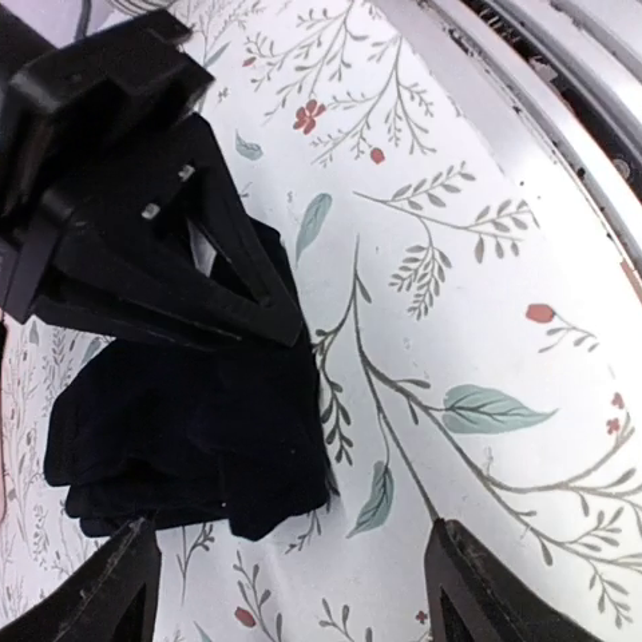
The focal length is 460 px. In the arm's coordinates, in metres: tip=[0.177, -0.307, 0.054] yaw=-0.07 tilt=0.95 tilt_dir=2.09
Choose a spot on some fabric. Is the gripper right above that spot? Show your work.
Fabric: pixel (356, 157)
Where the gripper would land: (392, 516)
Gap right in the picture ~ -0.005 m
Gap up in the picture ~ 0.133 m
Picture right, in the arm's axes = (cos(yaw), sin(yaw)) = (cos(-0.07), sin(-0.07)) = (0.998, -0.070)
Picture up, in the arm's axes = (-sin(yaw), cos(yaw)) = (0.070, 0.998)
Move = gap right * picture right + gap up * picture up = -0.005 * (0.998, -0.070) + 0.133 * (0.070, 0.998) = (0.004, 0.133) m
New position = tip + move = (0.177, -0.307) + (0.004, 0.133) = (0.181, -0.174) m
Length of the move = sqrt(0.004**2 + 0.133**2) = 0.133 m
Lined up (within 0.02 m)? 0.133 >= 0.02, so no
